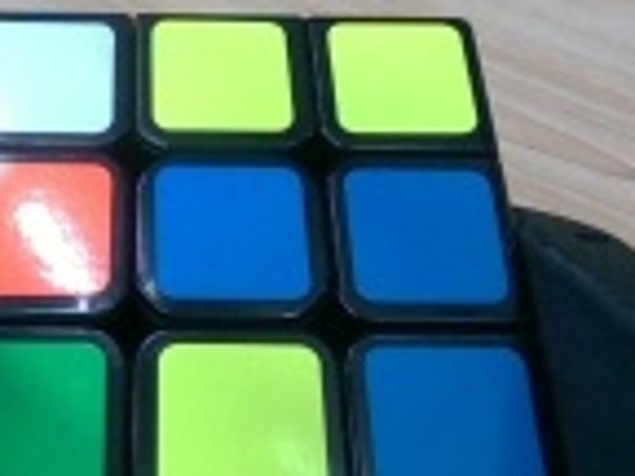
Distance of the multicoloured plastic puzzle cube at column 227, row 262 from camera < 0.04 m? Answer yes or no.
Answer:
No.
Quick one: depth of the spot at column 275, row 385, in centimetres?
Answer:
7.7 cm.
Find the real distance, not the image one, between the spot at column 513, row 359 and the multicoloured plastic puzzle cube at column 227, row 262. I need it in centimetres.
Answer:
2.4 cm.
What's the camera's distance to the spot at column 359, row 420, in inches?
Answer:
3.0 in.
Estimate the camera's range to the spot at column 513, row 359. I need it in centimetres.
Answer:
8.2 cm.
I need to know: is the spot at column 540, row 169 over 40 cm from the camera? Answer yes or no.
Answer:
No.
